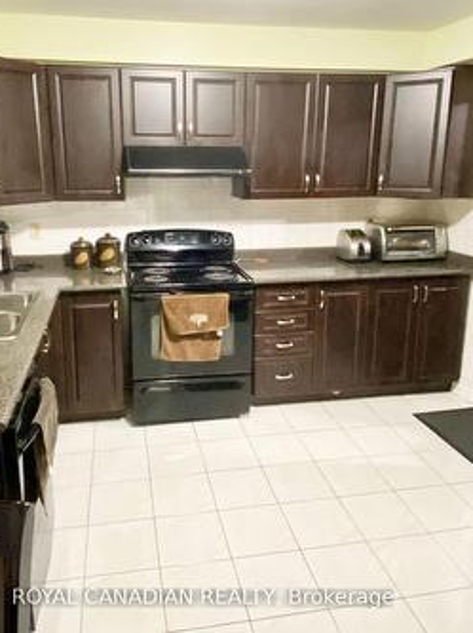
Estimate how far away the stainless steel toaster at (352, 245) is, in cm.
336.9
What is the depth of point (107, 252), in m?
3.211
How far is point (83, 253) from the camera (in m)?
3.178
